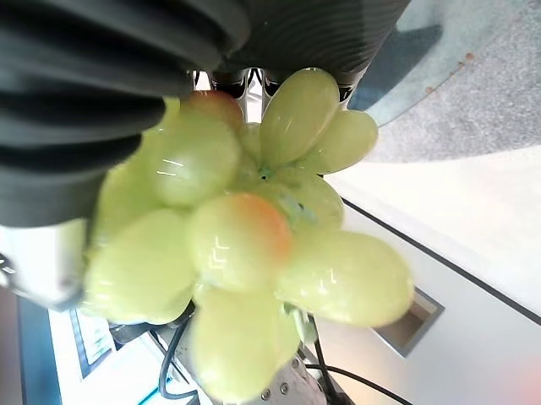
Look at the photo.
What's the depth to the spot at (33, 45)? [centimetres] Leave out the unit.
3.7
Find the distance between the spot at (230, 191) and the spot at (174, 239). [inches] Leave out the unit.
0.8
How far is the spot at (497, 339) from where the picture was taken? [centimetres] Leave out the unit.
116.6
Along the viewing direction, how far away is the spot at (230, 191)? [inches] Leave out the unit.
3.1
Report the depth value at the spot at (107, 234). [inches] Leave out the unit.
2.7
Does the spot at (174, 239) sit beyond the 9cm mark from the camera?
no
